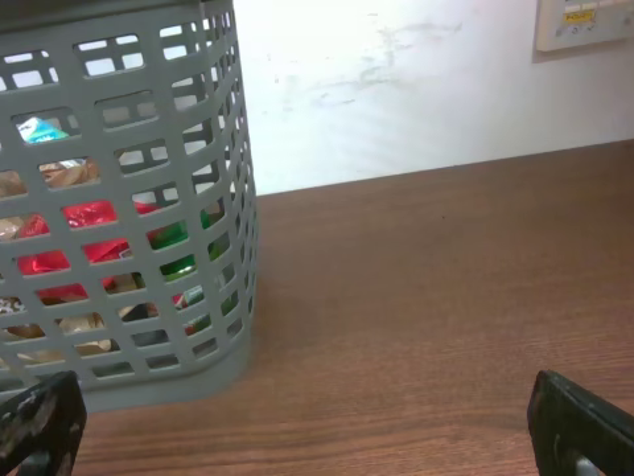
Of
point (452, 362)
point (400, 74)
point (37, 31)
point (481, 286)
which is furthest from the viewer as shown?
point (400, 74)

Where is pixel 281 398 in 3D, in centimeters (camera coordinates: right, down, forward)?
(-2.5, 11.5, 30.6)

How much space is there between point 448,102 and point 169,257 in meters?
0.468

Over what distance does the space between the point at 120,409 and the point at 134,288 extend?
0.122 m

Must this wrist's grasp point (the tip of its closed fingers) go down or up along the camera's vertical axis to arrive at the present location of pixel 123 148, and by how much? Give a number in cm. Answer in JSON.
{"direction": "up", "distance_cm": 7.7}

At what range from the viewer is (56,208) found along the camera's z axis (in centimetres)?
20.8

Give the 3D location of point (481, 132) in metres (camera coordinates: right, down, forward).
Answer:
(0.230, -0.147, 0.601)

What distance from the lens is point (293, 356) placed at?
1.113 feet

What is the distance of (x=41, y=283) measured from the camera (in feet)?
0.764

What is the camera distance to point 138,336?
0.279 metres

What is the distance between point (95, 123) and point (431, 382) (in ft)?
0.854

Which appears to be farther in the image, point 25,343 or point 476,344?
point 476,344

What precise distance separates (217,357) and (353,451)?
110mm

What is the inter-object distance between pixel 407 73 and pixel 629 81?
30.3cm

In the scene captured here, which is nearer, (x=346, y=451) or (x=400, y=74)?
(x=346, y=451)

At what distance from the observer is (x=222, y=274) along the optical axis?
0.905 ft

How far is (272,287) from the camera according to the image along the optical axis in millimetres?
423

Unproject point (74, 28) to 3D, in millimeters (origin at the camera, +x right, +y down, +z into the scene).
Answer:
(-95, -82, 164)

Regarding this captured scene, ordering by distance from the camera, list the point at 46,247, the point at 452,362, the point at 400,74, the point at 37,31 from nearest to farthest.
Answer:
the point at 37,31 < the point at 46,247 < the point at 452,362 < the point at 400,74

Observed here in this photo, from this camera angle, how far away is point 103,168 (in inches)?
7.85

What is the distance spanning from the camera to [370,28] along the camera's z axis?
20.69 inches

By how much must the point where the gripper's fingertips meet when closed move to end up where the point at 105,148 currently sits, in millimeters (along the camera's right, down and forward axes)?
(-96, -76, 100)

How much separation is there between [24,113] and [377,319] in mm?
283

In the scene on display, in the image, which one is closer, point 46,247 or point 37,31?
point 37,31

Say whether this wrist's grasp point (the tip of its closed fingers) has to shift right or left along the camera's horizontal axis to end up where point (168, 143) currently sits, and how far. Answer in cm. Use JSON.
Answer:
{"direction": "left", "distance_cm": 7.0}

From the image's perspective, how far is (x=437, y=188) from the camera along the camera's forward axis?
565 millimetres

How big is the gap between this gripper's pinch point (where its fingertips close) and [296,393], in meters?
0.227
